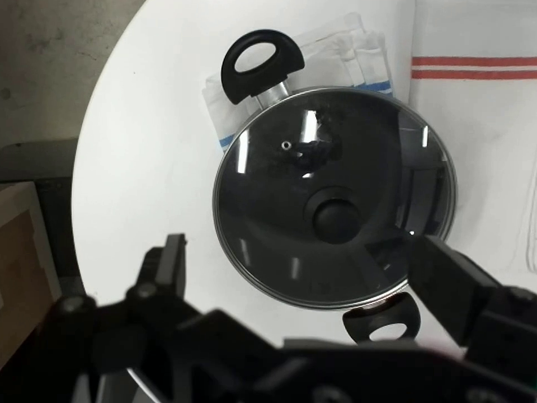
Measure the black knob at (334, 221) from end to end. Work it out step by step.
True size ≈ 4.4 cm
Edges: (312, 221), (361, 221)
Size in the image = 361 − 312 = 49 px
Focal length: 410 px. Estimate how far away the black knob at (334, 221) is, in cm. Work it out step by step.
Distance = focal length × true size / size in the image = 410 × 4.4 / 49 = 36.8 cm
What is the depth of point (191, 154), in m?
0.56
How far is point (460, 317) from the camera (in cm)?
13.0
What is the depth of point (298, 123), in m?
0.42
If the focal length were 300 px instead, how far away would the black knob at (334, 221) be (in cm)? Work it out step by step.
Distance = focal length × true size / size in the image = 300 × 4.4 / 49 = 26.9 cm
